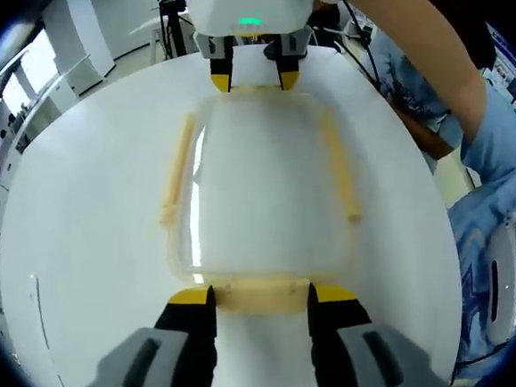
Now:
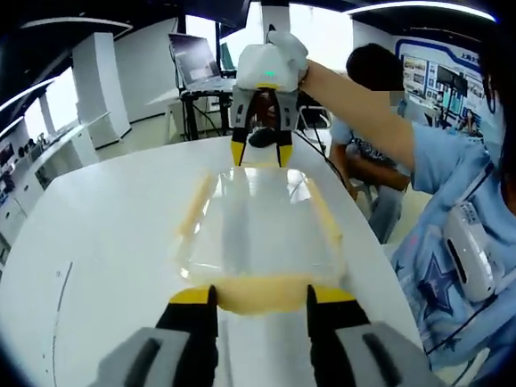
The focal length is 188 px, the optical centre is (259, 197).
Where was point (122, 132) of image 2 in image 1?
[105, 71]
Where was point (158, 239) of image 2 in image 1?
[117, 250]
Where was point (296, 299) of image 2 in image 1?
moved
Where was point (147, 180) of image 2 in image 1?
[105, 128]
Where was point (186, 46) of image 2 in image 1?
out of view
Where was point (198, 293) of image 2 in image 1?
on the gripper
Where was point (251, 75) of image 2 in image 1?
moved
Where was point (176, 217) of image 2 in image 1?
[140, 199]
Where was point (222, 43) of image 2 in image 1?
out of view
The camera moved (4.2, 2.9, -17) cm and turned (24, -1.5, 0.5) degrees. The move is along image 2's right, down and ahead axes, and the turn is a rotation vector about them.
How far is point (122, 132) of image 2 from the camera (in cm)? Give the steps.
Match in image 1: (105, 71)
Lens distortion: too large to triangulate
Depth by eye ≈ 308.3 cm
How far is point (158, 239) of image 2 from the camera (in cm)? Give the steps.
Match in image 1: (117, 250)
Lens distortion: too large to triangulate
Depth by eye ≈ 27.1 cm
